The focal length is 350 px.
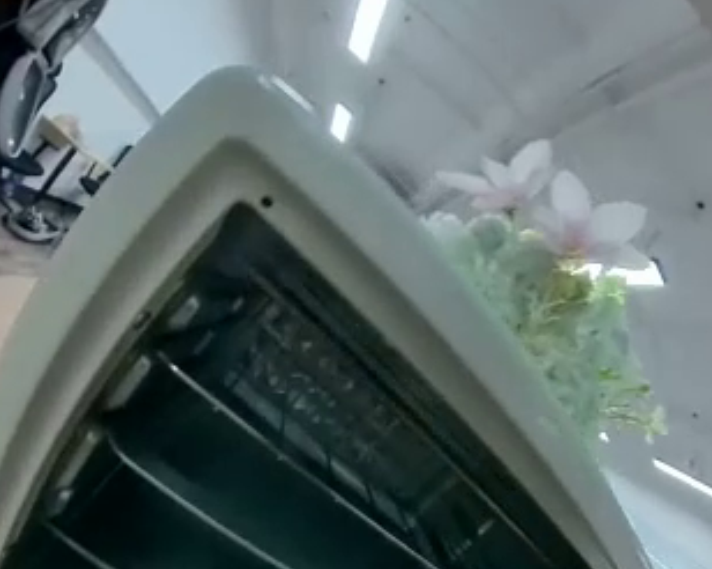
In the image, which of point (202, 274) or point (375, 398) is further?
point (375, 398)

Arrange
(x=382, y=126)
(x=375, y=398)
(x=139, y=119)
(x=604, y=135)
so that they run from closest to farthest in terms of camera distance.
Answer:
(x=375, y=398), (x=604, y=135), (x=139, y=119), (x=382, y=126)

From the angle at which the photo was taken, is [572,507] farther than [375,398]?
No

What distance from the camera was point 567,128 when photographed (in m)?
2.664

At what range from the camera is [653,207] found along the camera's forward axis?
248.6 cm

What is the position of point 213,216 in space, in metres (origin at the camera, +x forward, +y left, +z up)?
(0.090, 0.036, 0.019)

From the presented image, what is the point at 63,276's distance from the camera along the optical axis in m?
0.076

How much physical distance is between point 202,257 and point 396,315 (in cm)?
5.8

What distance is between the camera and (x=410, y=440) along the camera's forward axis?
350 mm

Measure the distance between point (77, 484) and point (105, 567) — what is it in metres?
0.064

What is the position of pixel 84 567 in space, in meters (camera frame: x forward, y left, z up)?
(0.123, 0.159, -0.146)

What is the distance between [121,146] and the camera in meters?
3.429

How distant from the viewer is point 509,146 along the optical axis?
328.0 centimetres

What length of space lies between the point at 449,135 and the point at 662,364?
3.465 meters

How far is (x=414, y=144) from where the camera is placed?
4311 millimetres

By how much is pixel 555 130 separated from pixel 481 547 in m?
3.326

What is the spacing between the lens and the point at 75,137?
2598 mm
